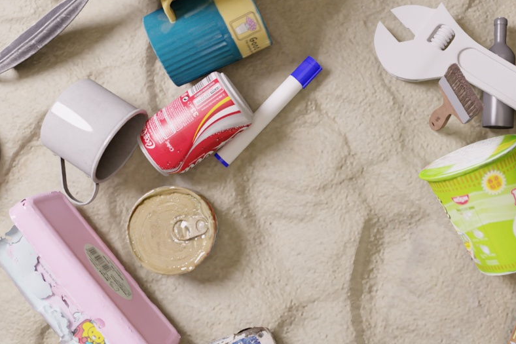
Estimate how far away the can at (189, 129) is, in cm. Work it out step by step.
Edge pixels: (147, 160), (240, 94)
Physical size ≈ 11.2 cm
Size in pixels = √((240 − 147)² + (160 − 94)²) = 114 px
Focal length ≈ 600 px
Depth = focal length × physical size / size in pixels = 600 × 11.2 / 114 = 58.9 cm
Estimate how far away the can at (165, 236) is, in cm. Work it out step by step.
Edge pixels: (125, 230), (216, 230)
Physical size ≈ 9.0 cm
Size in pixels = 216 − 125 = 91 px
Depth = focal length × physical size / size in pixels = 600 × 9.0 / 91 = 59.3 cm
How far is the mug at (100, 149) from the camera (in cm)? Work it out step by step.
Edge pixels: (138, 108), (70, 201)
Physical size ≈ 11.3 cm
Size in pixels = √((138 − 70)² + (201 − 108)²) = 115 px
Depth = focal length × physical size / size in pixels = 600 × 11.3 / 115 = 59.0 cm
